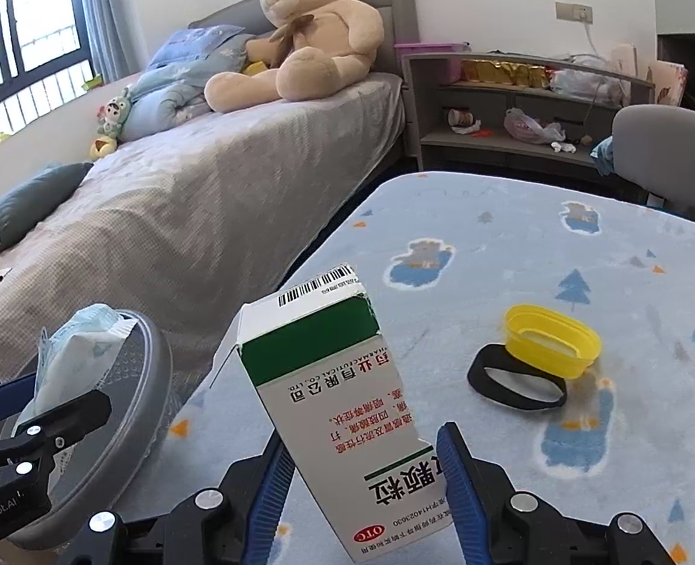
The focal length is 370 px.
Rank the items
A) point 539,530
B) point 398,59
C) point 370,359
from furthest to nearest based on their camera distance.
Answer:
point 398,59
point 370,359
point 539,530

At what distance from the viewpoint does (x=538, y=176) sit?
132.2 cm

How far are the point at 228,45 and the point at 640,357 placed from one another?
6.313 feet

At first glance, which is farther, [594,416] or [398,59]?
[398,59]

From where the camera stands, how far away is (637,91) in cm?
83.3

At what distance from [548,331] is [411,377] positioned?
0.110 meters

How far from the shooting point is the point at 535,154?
1.028 m

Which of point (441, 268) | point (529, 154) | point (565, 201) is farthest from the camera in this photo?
point (529, 154)

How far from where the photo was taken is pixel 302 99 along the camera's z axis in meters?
1.083

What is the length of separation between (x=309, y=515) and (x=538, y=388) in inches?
6.58

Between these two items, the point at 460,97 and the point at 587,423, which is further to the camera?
the point at 460,97

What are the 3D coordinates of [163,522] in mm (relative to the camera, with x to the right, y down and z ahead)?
(-44, 53, 65)

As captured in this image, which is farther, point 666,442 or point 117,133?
point 117,133

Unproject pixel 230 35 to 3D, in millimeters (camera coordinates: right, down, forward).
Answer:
(-586, -1245, 1485)

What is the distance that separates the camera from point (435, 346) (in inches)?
10.46

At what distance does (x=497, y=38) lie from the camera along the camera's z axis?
135.5cm

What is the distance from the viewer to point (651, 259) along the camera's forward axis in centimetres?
30.8

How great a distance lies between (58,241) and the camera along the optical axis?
1.628ft

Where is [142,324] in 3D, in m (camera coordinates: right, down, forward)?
(-0.190, 0.033, 0.306)

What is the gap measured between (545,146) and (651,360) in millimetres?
1068

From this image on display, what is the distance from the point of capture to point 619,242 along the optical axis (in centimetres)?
33.9

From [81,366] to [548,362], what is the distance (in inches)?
10.07

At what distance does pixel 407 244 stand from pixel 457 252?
53 mm
